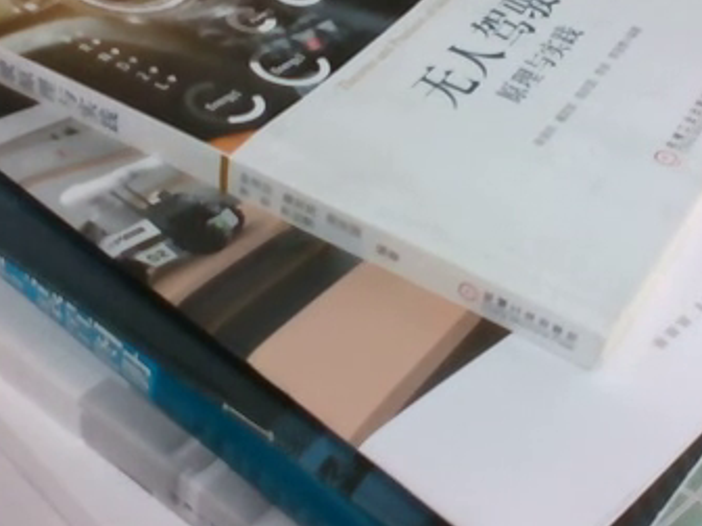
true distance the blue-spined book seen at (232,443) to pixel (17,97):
0.125 metres.
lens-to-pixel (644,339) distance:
0.315 metres.
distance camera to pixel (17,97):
0.366 metres.
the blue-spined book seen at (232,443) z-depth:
0.315 metres.
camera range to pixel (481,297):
0.309 metres.
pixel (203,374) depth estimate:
0.311 metres.
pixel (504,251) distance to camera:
0.314 metres.
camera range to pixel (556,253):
0.314 metres.
